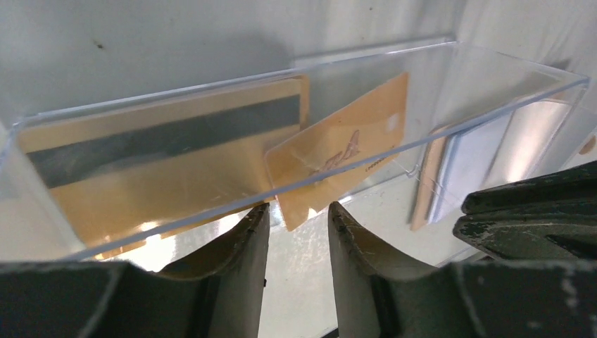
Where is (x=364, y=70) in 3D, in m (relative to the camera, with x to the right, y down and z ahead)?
(0.029, -0.046, 0.140)

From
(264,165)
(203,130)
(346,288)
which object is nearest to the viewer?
(346,288)

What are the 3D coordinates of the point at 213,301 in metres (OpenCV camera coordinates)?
(-0.015, 0.023, 0.053)

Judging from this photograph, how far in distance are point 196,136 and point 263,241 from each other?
48 mm

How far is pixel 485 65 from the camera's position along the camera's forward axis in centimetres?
18.8

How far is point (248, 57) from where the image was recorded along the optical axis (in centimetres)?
10.9

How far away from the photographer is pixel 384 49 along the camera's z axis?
139 millimetres

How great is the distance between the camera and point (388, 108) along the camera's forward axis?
0.162 meters

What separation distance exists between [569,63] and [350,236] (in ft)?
0.909

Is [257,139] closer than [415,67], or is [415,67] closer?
[257,139]

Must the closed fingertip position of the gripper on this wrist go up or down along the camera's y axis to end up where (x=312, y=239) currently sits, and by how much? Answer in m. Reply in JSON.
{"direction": "down", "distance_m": 0.027}

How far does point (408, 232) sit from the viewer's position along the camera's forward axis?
27.4cm

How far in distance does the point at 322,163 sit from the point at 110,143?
92mm

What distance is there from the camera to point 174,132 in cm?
11.0

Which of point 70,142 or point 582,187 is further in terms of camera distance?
point 582,187

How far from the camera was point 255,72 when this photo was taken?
11.4 centimetres

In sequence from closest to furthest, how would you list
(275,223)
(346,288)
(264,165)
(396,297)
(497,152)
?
1. (396,297)
2. (346,288)
3. (264,165)
4. (275,223)
5. (497,152)

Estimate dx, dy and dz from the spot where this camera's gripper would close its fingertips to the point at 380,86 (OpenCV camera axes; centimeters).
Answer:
(4.1, -6.0, 0.1)

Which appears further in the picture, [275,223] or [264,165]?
[275,223]

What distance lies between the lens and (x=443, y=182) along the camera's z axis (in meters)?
0.230

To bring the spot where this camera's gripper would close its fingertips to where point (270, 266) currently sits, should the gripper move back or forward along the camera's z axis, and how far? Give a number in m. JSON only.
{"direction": "forward", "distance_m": 0.044}

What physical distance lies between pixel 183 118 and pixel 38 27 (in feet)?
0.146

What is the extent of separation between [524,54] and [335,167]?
0.160 meters

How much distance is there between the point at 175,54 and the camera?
0.097m

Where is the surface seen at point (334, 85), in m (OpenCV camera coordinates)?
(0.015, -0.038, 0.136)

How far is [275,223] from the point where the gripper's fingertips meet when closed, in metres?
0.027

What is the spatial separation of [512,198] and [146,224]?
159mm
